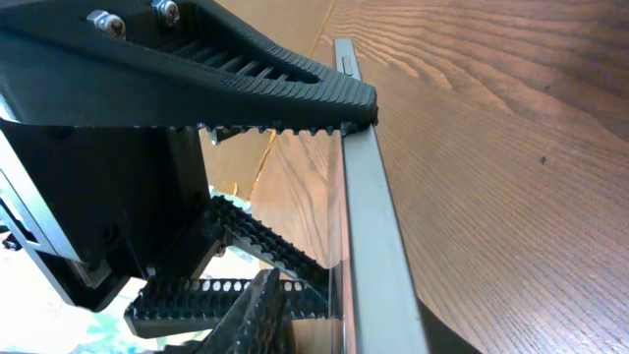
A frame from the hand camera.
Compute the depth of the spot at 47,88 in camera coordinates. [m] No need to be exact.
Roughly 0.06 m.
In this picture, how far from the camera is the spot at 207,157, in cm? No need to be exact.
Roughly 84 cm.
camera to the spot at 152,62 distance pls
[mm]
Roughly 62 mm.
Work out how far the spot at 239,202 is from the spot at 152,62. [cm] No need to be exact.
Roughly 88 cm.
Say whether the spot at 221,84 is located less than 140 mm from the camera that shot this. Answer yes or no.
Yes.
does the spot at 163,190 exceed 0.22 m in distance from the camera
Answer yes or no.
No.
